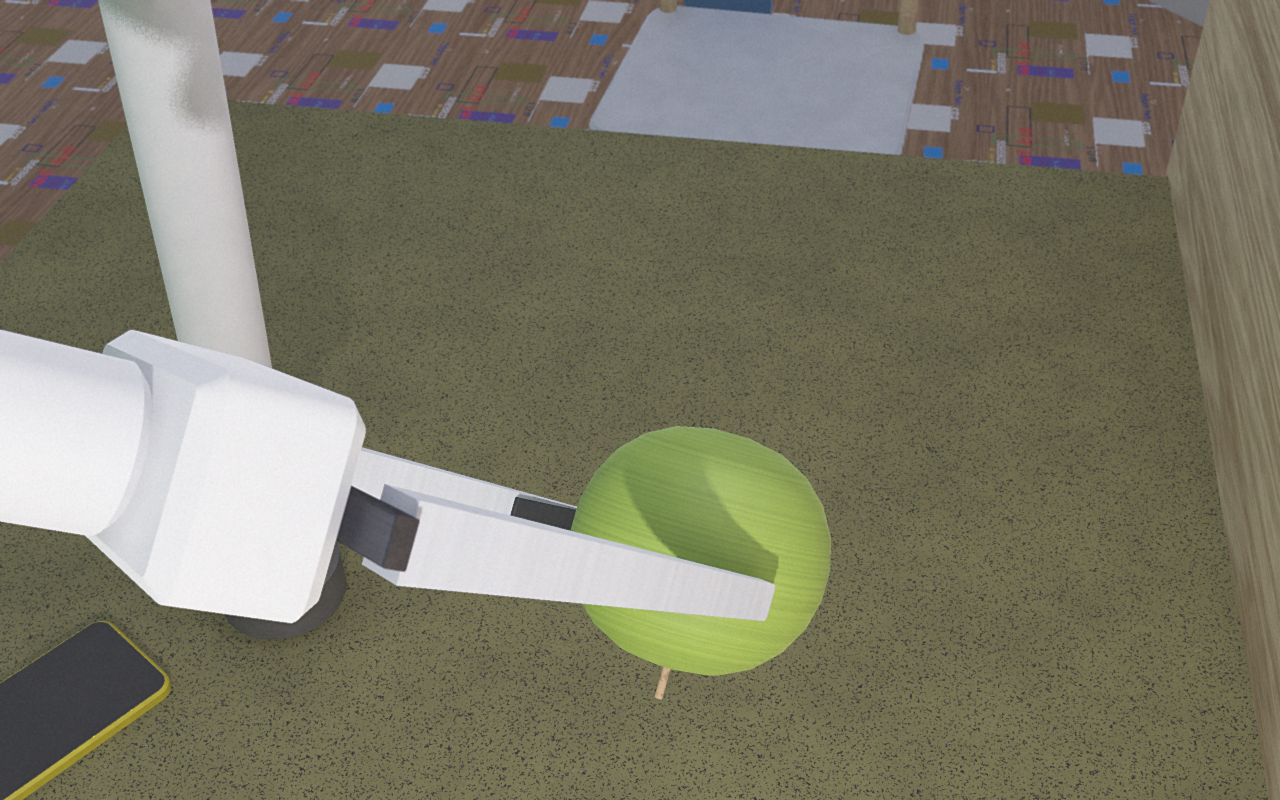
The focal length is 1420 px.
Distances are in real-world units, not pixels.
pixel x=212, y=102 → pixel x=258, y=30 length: 113 inches
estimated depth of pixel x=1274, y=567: 30 inches
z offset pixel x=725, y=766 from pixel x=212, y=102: 6 inches
